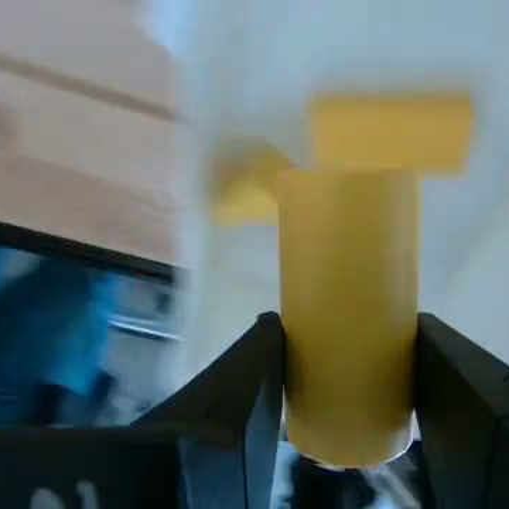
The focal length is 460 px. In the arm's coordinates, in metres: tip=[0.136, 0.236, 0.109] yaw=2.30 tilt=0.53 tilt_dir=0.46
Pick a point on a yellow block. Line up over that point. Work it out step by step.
Yellow block: at (348, 283)
Going straight down, the gripper lands at: (336, 336)
Error right in the image ~ 0.001 m
Error up in the image ~ 0.025 m
Image right, in the arm's axes = (cos(yaw), sin(yaw)) = (cos(2.30), sin(2.30)) = (-0.666, 0.746)
Image up, in the arm's axes = (-sin(yaw), cos(yaw)) = (-0.746, -0.666)
Move = error right * image right + error up * image up = 0.001 * (-0.666, 0.746) + 0.025 * (-0.746, -0.666) = (-0.019, -0.016) m
New position = tip + move = (0.136, 0.236) + (-0.019, -0.016) = (0.117, 0.220) m
Distance to move = sqrt((-0.019)**2 + (-0.016)**2) = 0.025 m
Lined up before the move (within 0.02 m)? 0.025 >= 0.02, so no
